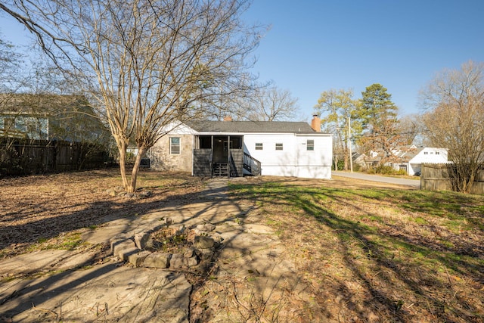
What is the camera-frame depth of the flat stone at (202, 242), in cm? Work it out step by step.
Opposite edges: (193, 241), (215, 242)
True span parallel to the image plane ≈ 33.1 cm
Apparent span = √((215 − 193)² + (242 − 241)²) = 22 px
Focal length ≈ 250 px
Distance from the camera = focal length × true span / apparent span = 250 × 33.1 / 22 = 376.1 cm
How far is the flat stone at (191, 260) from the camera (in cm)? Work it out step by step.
Opposite edges: (183, 261), (198, 261)
True span parallel to the image plane ≈ 21.3 cm
Apparent span = 198 − 183 = 15 px
Distance from the camera = focal length × true span / apparent span = 250 × 21.3 / 15 = 355.0 cm
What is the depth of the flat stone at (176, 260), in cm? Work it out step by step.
Opposite edges: (176, 253), (176, 268)
True span parallel to the image plane ≈ 20.6 cm
Apparent span = 268 − 253 = 15 px
Distance from the camera = focal length × true span / apparent span = 250 × 20.6 / 15 = 343.3 cm
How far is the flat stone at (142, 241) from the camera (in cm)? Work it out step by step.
Opposite edges: (142, 232), (142, 249)
True span parallel to the image plane ≈ 27.0 cm
Apparent span = 249 − 232 = 17 px
Distance from the camera = focal length × true span / apparent span = 250 × 27.0 / 17 = 397.1 cm
